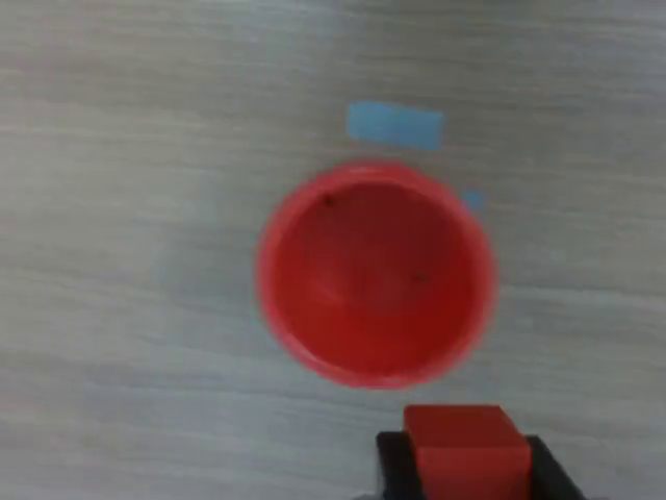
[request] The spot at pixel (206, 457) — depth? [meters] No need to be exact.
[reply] 0.37 m
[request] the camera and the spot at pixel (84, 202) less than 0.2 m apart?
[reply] nope
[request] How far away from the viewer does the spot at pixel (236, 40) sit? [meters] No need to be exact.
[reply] 0.30 m
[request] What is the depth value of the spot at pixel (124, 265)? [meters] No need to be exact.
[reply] 0.34 m
